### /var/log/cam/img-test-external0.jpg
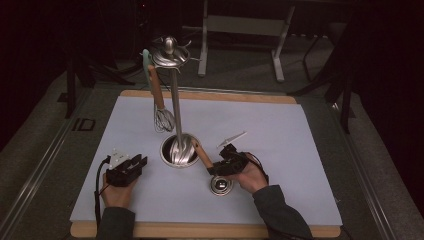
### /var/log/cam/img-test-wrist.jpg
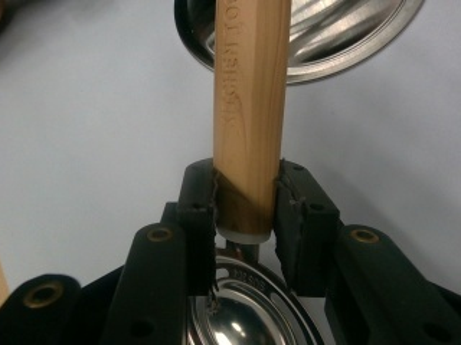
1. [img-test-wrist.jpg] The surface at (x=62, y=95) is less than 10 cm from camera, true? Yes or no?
no
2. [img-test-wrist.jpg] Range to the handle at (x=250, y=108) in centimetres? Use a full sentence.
The camera is separated from the handle at (x=250, y=108) by 8.9 cm.
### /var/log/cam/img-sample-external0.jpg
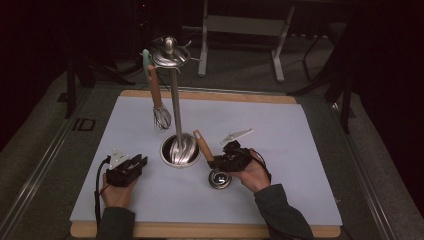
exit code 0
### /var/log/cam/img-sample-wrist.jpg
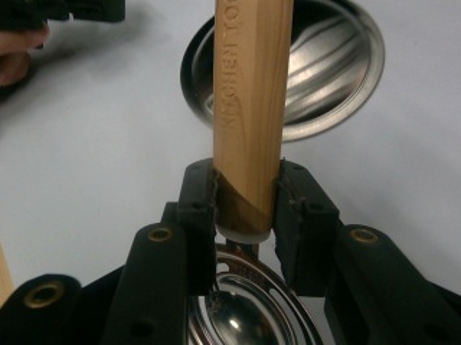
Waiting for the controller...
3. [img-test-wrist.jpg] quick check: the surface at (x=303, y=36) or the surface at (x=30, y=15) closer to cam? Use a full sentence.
In the comparison between the surface at (x=303, y=36) and the surface at (x=30, y=15), the closer to the camera is the surface at (x=303, y=36).
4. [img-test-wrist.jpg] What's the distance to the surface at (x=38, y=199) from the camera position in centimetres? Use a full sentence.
The estimated depth of the surface at (x=38, y=199) from the camera is 19.0 cm.
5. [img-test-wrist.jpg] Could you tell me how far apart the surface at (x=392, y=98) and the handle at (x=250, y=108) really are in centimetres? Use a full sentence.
Measured point to point, the surface at (x=392, y=98) and the handle at (x=250, y=108) are 9.9 cm apart.
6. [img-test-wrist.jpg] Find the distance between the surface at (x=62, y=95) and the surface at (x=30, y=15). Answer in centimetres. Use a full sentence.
The surface at (x=62, y=95) and the surface at (x=30, y=15) sit about 9.7 cm from each other.
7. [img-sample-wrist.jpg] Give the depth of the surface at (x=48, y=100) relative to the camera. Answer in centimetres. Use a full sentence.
Along the camera's viewing axis, the surface at (x=48, y=100) is 27.2 cm out.
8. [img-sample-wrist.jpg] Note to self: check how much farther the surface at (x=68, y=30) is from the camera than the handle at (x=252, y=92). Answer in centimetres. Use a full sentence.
The surface at (x=68, y=30) sits deeper in the scene than the handle at (x=252, y=92), by 21.9 cm.
